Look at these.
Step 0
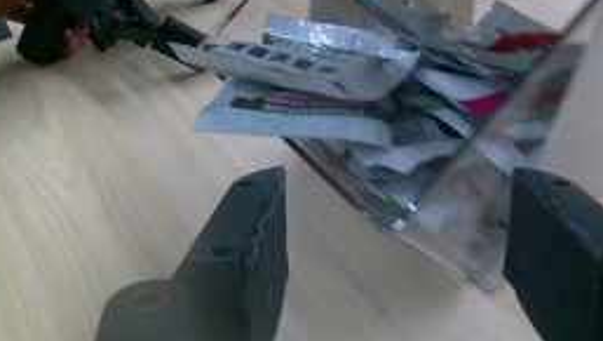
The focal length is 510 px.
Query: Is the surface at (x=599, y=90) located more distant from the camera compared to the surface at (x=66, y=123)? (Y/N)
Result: N
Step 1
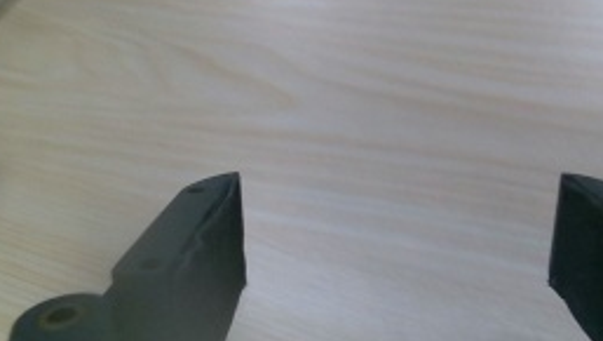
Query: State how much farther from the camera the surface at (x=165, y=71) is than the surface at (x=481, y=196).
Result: 6.5 cm
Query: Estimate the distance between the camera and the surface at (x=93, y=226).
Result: 19.1 cm
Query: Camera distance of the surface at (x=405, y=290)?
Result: 15.2 cm
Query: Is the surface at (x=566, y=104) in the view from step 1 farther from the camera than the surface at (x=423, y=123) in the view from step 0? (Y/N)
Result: N
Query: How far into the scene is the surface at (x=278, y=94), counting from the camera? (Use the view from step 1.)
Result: 20.4 cm
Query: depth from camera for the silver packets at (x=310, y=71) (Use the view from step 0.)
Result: 17.7 cm
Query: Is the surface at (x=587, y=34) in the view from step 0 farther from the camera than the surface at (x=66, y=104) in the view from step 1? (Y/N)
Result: N
